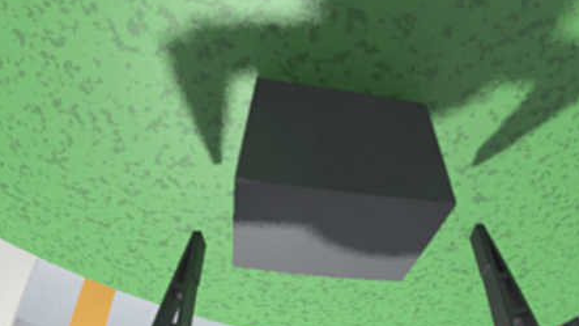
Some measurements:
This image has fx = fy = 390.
distance the point at (221, 305) and the block at (336, 183) Answer: 0.201 m.
Please determine whether the point at (221, 305) is closer to the camera than the block at (336, 183). Return a boolean. Answer: False
I'd like the distance from the camera to the point at (119, 198). Answer: 0.183 m.
Report the point-to-point distance between the point at (473, 189) and the point at (119, 198). Answer: 0.168 m.
Q: distance between the point at (50, 96) and the point at (292, 300)? Answer: 0.190 m.
From where this photo was taken, how far away is the point at (292, 300)? Answer: 0.251 m.
What's the as-the-crow-flies distance from the point at (128, 53) to the point at (489, 104)? Answer: 0.130 m.
Tell me: the point at (473, 189) or the point at (50, 96), which is nearer the camera? Answer: The point at (50, 96).
